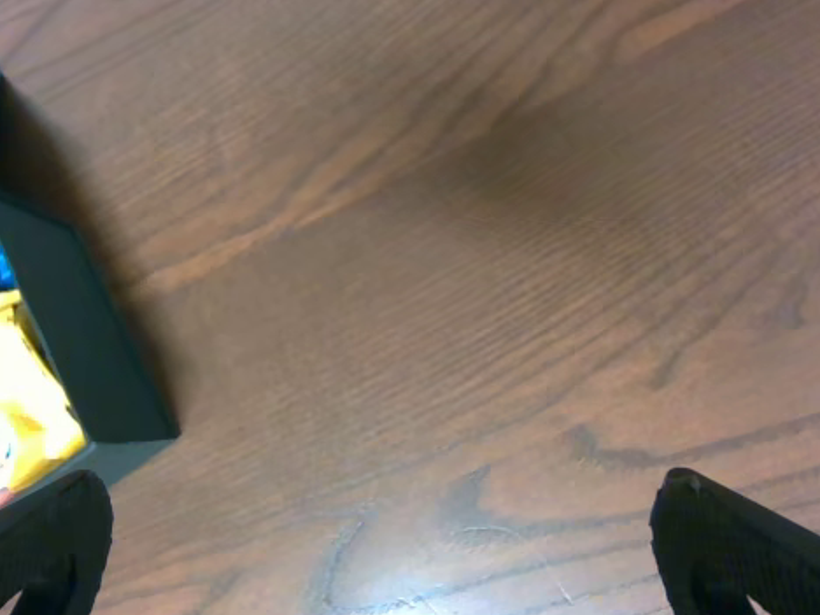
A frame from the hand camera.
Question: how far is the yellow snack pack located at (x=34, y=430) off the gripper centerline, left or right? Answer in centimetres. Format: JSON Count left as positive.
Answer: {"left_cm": 18.6}

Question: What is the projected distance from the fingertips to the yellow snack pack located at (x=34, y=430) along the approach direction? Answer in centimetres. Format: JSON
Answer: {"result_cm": 17.8}

